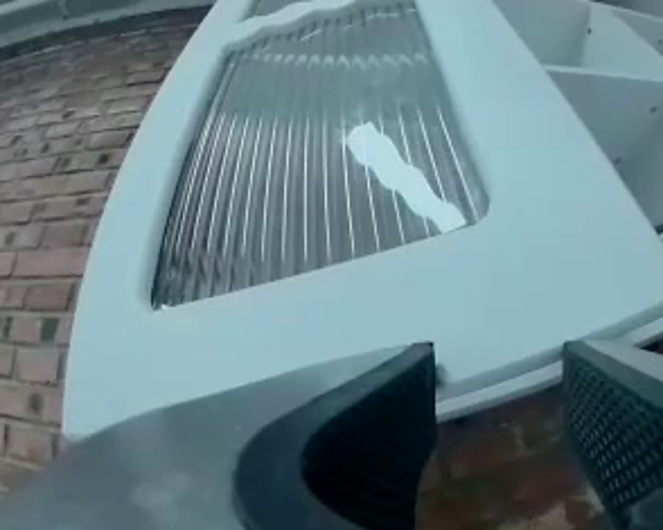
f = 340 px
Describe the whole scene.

A white cabinet with a ribbed, see-through panel in its door fills much of the view, and white shelves are visible at the upper right. A brick wall is on the left. The two dark, textured fingertips of a gripper are at the bottom, near the edge of the door.

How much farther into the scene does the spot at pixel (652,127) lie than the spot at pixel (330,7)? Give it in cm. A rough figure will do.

12 centimeters

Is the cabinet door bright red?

No, it's white.

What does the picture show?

A gripper is close to a white cabinet door with a ribbed clear panel, with a brick wall behind.

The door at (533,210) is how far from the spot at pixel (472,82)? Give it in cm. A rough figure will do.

7 centimeters

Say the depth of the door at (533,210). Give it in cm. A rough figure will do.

11 centimeters

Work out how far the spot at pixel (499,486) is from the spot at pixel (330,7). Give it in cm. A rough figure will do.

54 centimeters

